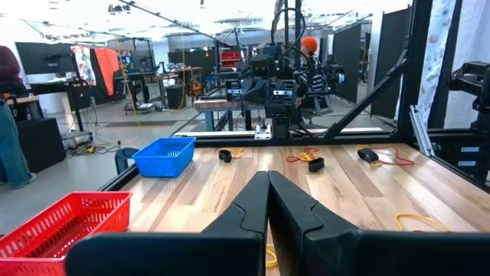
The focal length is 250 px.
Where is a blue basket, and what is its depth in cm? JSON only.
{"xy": [164, 158], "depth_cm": 56.0}
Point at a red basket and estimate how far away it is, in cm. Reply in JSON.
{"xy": [87, 213], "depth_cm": 41.5}
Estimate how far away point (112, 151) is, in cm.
352.9
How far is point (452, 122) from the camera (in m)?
2.50
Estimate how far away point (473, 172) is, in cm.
71.0
